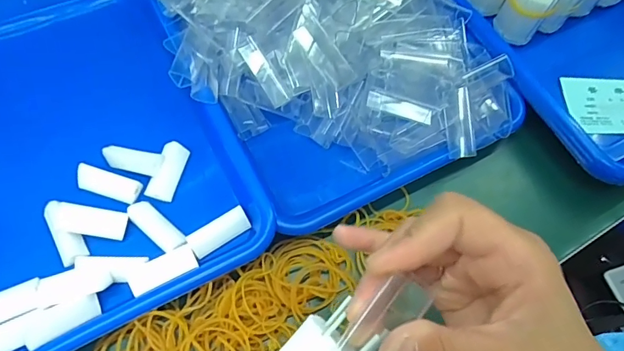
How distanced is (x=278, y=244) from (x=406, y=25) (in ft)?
0.690

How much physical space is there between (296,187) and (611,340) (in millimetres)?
233

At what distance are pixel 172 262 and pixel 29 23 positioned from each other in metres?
0.286

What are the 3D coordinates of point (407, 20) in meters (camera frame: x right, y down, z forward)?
(0.080, -0.130, 0.365)

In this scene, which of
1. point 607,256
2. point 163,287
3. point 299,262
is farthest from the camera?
point 607,256

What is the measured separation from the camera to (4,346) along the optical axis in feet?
0.935

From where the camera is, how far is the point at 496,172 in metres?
0.387

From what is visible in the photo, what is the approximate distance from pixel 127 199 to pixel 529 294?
0.278m

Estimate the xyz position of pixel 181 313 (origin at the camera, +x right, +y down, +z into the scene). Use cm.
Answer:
(-8.9, 9.4, 29.6)

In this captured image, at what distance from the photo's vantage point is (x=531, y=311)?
175mm

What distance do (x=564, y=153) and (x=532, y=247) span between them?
0.767 feet

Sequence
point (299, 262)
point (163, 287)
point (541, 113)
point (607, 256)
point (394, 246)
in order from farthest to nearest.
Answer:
point (607, 256), point (541, 113), point (299, 262), point (163, 287), point (394, 246)

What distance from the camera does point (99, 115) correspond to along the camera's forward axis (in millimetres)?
440

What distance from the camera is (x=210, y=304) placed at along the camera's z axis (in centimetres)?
30.9

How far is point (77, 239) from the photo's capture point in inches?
12.34

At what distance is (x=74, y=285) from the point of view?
29.6 cm

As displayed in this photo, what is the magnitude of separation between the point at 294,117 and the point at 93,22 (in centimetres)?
24.2

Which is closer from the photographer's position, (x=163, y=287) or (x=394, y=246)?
(x=394, y=246)

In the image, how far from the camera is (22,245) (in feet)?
1.179

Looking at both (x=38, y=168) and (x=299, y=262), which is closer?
(x=299, y=262)

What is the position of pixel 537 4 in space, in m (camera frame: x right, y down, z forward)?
(0.196, -0.149, 0.378)

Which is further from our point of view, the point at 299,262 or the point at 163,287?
the point at 299,262

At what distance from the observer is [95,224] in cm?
31.7
